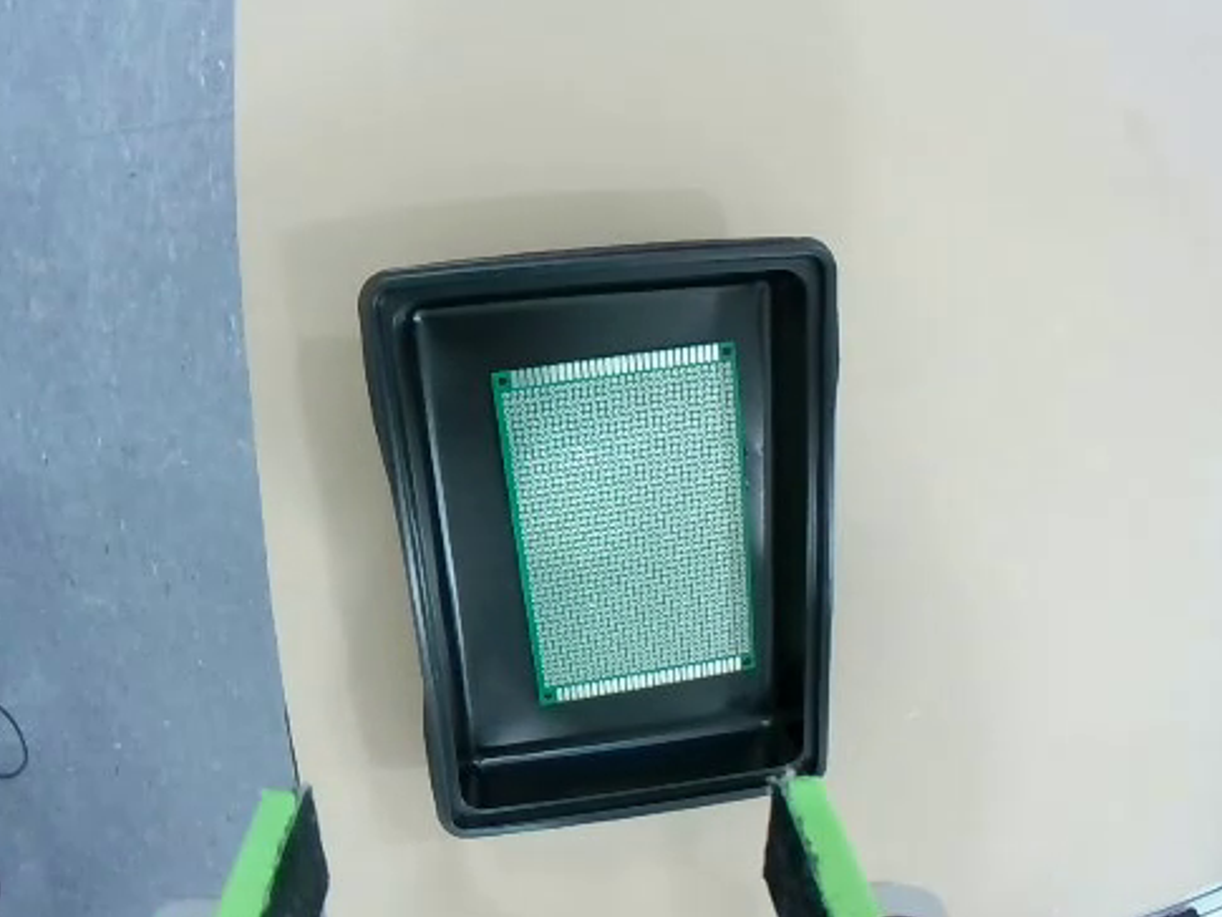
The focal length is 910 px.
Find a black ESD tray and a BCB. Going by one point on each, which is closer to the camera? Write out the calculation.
Black ESD tray: at (414, 570), depth ≈ 26.5 cm
BCB: at (626, 527), depth ≈ 30.1 cm
Depths: 26.5 < 30.1
Closer: black ESD tray
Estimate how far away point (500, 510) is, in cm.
29.4
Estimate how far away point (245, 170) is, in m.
0.255
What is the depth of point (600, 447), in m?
0.291
